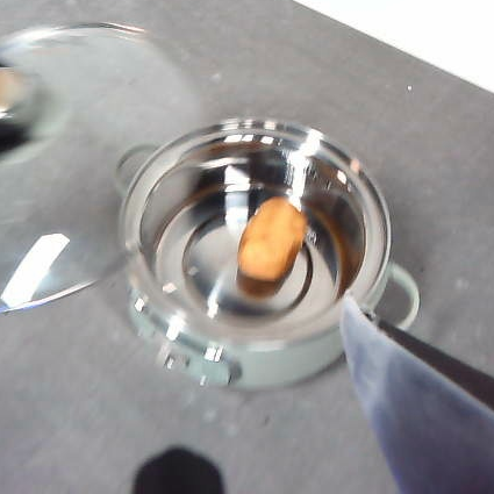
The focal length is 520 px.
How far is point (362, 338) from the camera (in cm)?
12.3
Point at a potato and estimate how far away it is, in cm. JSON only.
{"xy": [270, 241], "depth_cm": 49.2}
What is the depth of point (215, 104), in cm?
72.4
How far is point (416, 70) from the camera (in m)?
0.724
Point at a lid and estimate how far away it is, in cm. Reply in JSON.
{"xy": [59, 158], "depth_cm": 69.6}
